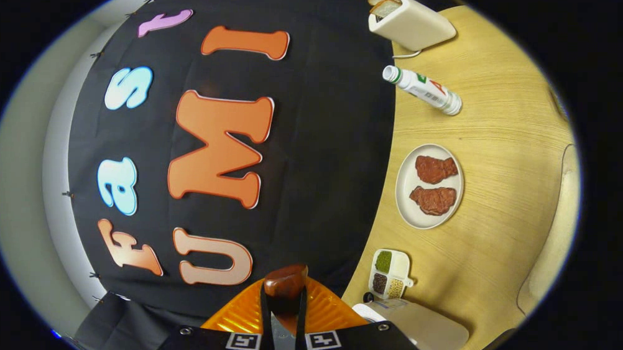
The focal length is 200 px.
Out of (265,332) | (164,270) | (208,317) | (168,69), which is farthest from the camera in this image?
(208,317)

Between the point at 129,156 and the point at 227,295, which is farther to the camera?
the point at 227,295

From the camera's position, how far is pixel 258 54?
1.653ft

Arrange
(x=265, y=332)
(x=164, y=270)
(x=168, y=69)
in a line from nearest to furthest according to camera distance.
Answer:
(x=265, y=332) < (x=168, y=69) < (x=164, y=270)

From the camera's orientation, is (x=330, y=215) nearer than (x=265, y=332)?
No

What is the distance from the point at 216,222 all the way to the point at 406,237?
575mm

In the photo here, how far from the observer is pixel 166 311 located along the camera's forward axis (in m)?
0.535

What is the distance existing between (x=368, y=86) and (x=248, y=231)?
69.4 centimetres

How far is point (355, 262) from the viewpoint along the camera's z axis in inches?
29.40

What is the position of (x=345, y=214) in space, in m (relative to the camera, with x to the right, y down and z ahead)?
(0.121, 0.152, 0.670)

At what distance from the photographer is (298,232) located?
641 mm

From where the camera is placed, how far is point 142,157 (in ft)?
1.521

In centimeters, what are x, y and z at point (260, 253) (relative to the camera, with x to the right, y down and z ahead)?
(-17.4, 31.3, 62.3)

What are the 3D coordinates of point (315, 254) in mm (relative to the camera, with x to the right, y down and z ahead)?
(23, 332, 678)

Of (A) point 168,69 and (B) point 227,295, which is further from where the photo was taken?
(B) point 227,295

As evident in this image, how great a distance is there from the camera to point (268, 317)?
7.1 centimetres

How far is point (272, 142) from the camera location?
56.6cm

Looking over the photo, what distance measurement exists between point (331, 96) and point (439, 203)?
0.464 m

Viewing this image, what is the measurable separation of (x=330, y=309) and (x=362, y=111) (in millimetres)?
646

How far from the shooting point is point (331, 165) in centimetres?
62.5

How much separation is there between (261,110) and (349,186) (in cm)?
38.7

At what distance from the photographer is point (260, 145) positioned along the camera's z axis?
55.8cm

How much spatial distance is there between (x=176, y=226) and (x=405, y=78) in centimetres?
77.5
